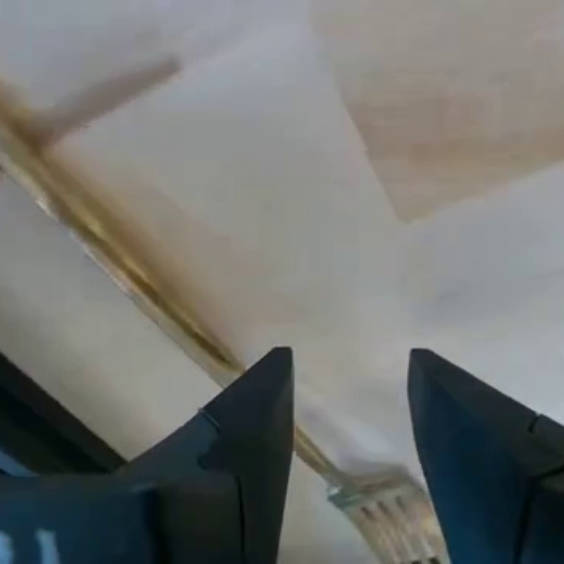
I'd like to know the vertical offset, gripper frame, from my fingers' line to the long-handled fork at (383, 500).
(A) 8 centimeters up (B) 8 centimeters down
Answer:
B
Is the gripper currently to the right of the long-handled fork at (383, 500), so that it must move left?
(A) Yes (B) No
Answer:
B
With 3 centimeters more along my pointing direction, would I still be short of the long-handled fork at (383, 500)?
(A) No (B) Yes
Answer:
B
